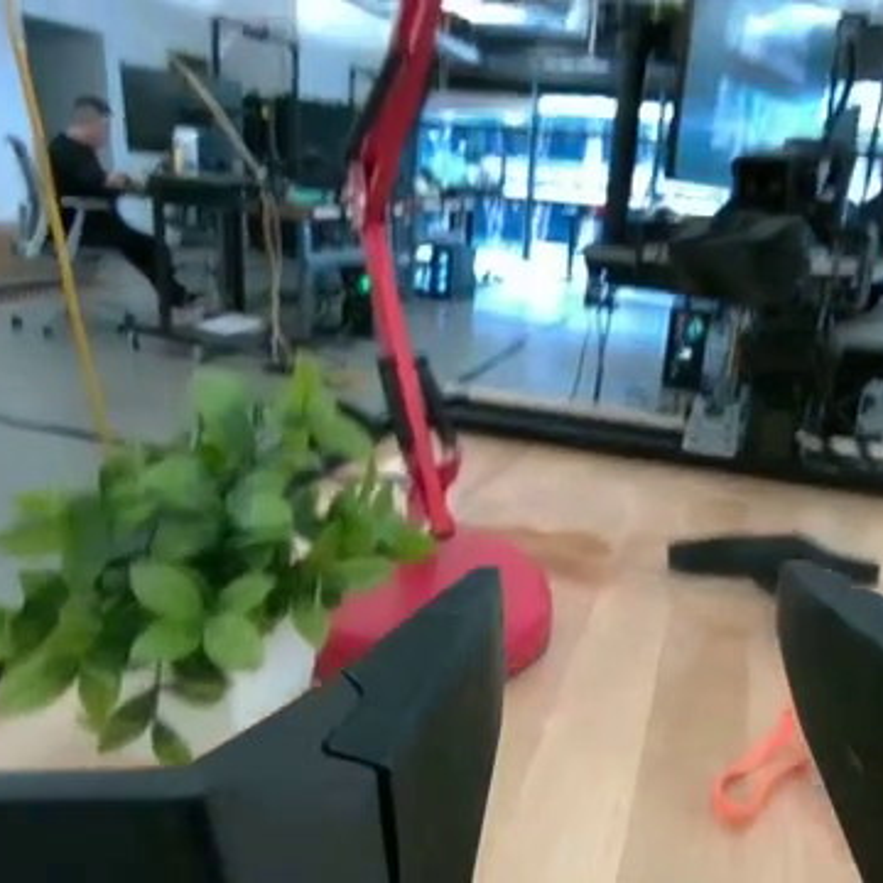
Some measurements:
How far does the plant sit to either side of the jaws? [millimeters] Answer in JSON. Positive means right.
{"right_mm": -135}
Is the plant still farther away than 80 mm along the line the tool tip is pointing? Answer in JSON.
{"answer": true}
